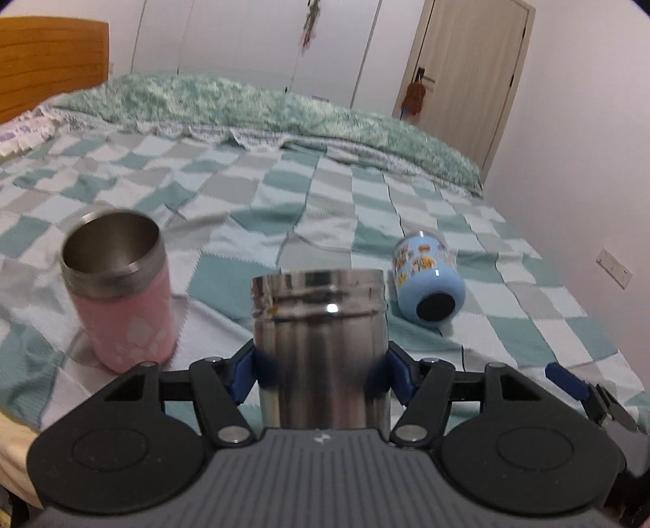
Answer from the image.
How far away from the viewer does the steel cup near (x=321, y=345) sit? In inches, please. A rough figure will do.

Depth: 4 inches.

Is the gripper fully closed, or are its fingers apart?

Its fingers are apart

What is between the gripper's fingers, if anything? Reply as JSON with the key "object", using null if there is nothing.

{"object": "shiny silver metal cup"}

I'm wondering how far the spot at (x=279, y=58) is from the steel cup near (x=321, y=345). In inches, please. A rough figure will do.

That's roughly 83 inches.

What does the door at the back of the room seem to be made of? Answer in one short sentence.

The door seems to be made of light-coloured wood.

